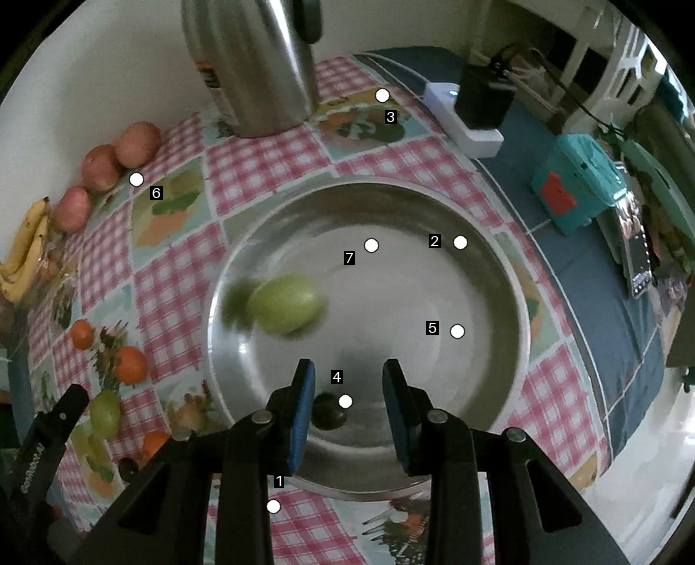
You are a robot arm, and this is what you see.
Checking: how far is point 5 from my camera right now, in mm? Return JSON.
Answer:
{"result_mm": 190}
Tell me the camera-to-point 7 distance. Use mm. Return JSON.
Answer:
{"result_mm": 211}
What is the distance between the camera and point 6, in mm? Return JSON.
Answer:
{"result_mm": 261}
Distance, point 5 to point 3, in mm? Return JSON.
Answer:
{"result_mm": 293}
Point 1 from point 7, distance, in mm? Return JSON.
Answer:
{"result_mm": 233}
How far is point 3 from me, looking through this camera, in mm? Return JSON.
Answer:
{"result_mm": 262}
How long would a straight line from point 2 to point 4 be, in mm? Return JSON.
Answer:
{"result_mm": 148}
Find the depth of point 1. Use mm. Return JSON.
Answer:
{"result_mm": 164}
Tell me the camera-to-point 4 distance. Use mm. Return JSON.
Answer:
{"result_mm": 185}
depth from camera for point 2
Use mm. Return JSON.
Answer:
{"result_mm": 191}
